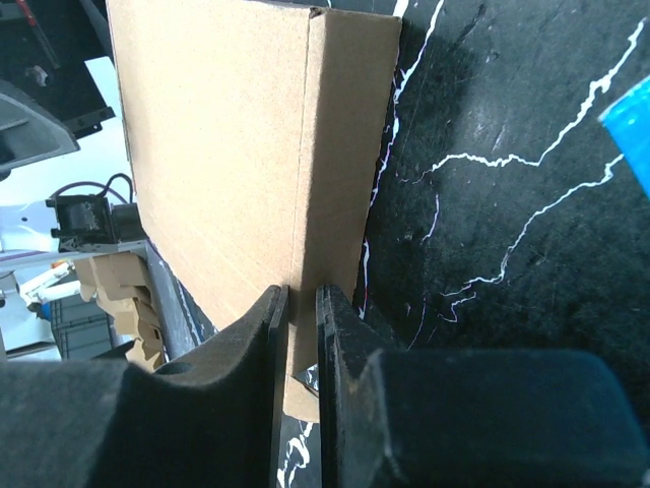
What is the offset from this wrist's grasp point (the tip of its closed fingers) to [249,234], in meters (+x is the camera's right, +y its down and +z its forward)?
(-0.022, -0.022, 0.008)

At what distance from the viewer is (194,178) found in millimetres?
189

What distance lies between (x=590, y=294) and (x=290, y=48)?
0.311ft

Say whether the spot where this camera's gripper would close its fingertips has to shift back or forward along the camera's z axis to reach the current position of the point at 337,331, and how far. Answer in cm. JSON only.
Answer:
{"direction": "back", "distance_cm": 5.4}

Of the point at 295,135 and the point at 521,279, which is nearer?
the point at 521,279

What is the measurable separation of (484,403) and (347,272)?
120 millimetres

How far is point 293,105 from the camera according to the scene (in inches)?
4.50

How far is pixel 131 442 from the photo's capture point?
0.114ft

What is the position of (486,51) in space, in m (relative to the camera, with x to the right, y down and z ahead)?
(0.038, -0.046, 0.094)

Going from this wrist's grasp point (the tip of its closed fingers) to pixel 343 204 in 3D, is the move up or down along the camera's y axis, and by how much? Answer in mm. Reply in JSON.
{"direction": "up", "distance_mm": 31}

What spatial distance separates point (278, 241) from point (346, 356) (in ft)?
0.230

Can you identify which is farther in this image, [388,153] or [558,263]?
[388,153]

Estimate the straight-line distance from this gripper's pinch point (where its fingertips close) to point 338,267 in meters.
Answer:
0.016

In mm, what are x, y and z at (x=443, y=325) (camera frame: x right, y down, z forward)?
(36, 24, 123)

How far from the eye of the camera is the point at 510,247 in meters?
0.098

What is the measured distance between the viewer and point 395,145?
0.418 ft

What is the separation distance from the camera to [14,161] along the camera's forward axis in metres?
0.255

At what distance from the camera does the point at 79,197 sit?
0.587 m

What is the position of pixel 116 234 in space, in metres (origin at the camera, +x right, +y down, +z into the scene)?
(-0.327, -0.021, 0.619)

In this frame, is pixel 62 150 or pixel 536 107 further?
pixel 62 150

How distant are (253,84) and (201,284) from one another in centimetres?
12.7

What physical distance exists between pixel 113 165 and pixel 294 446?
32.50 inches

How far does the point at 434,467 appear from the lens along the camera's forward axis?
0.029 metres

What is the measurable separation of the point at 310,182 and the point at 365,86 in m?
0.032

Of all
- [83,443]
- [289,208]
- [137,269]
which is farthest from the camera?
[137,269]

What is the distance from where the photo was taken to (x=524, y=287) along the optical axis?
0.096m

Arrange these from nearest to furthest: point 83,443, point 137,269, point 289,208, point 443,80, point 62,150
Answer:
point 83,443 → point 443,80 → point 289,208 → point 62,150 → point 137,269
